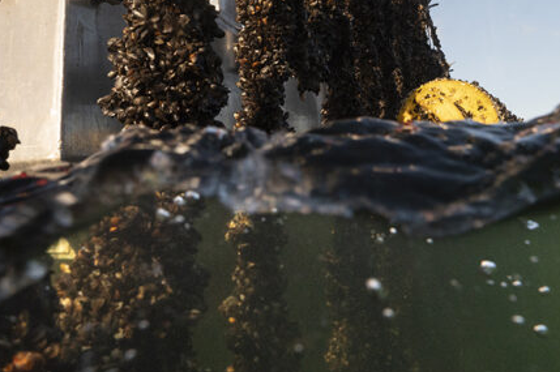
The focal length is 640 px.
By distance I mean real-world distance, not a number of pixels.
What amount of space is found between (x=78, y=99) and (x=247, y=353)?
4569mm

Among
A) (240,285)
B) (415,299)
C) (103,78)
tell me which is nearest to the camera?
(103,78)

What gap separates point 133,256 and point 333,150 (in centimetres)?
282

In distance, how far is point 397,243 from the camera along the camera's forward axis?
19.3 ft

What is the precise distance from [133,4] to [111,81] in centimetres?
60

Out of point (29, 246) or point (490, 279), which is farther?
point (490, 279)

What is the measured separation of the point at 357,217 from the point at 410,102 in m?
3.46

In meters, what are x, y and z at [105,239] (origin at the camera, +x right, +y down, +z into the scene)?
(-1.12, 0.33, 4.19)

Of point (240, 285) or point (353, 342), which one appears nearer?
point (240, 285)

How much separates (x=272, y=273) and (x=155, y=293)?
170 centimetres

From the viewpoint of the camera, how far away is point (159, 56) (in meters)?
3.54

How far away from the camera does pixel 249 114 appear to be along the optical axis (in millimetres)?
4484

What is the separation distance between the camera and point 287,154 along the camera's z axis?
2.56 m

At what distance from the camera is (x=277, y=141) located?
2.66 m

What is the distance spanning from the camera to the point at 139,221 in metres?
3.93

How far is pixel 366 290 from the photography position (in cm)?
871

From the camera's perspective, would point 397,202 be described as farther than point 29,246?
Yes

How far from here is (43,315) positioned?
4.48 metres

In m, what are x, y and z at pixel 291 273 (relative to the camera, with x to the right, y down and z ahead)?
(0.13, 0.99, 7.84)

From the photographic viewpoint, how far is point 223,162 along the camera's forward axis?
104 inches

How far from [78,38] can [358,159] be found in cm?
209

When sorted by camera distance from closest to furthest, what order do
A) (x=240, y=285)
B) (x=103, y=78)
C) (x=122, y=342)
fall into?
(x=103, y=78)
(x=122, y=342)
(x=240, y=285)

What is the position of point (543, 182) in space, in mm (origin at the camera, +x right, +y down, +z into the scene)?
(1168, -29, 2911)
